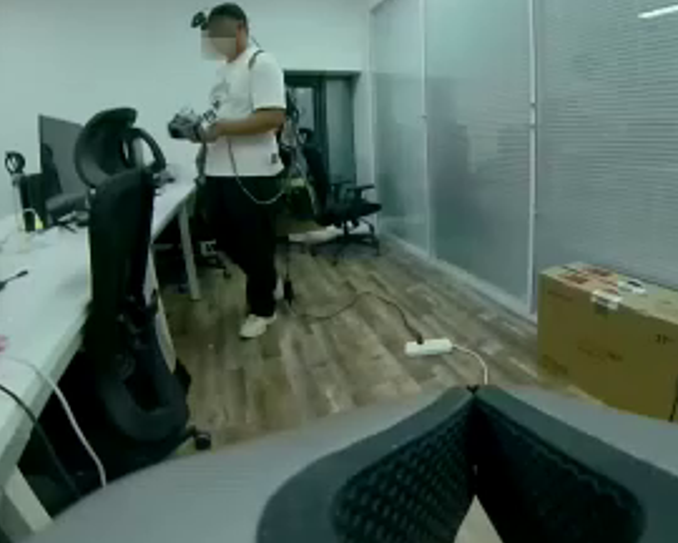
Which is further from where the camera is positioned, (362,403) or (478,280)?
(478,280)

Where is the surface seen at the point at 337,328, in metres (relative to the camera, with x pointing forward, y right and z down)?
(2.256, -0.012, 0.325)

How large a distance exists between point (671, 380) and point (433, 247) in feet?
7.172

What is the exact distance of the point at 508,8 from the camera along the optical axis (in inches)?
63.53

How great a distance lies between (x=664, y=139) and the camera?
100.5 centimetres

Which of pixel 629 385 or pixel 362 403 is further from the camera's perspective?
pixel 362 403

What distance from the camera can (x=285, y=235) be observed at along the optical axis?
385.8 cm

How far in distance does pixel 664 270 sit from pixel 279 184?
1.919m

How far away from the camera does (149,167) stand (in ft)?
2.952

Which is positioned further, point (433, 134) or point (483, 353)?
point (433, 134)

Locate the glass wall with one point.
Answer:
[659, 33]

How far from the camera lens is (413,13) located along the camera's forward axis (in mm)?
2609

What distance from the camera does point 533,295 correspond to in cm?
194.0

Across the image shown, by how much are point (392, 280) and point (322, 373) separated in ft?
3.919

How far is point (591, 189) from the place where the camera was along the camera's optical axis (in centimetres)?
140.1

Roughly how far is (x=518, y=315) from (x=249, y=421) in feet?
4.954

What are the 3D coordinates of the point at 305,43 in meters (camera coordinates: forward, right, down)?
(3.529, -0.455, -2.261)

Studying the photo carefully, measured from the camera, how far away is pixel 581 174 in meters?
1.440
